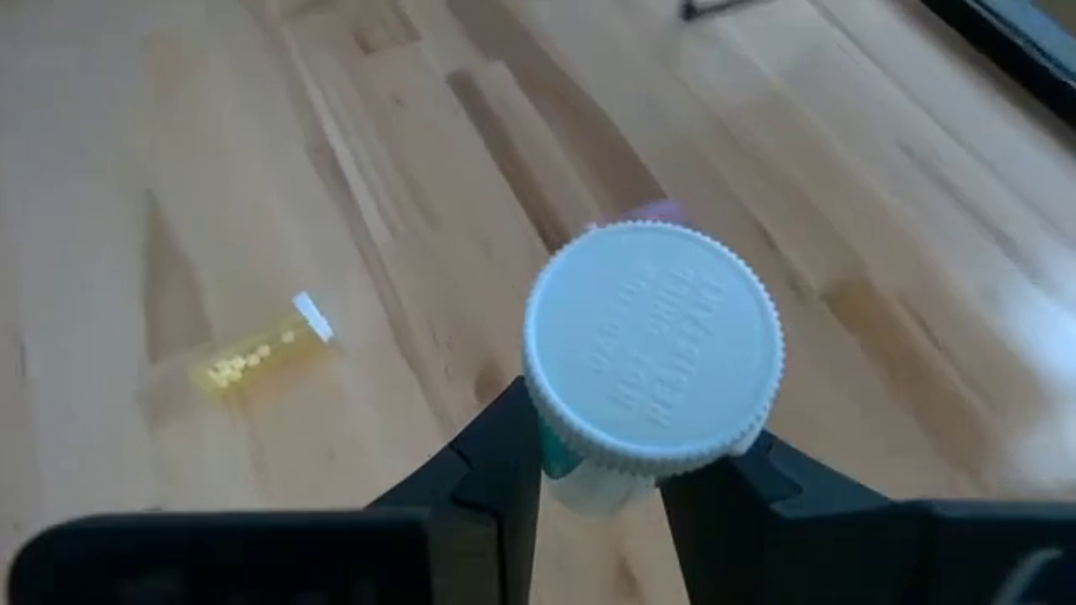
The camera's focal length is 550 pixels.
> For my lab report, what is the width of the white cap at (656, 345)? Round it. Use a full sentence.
The breadth of the white cap at (656, 345) is about 0.03 meters.
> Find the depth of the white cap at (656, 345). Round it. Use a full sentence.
The white cap at (656, 345) is at a depth of 0.06 meters.
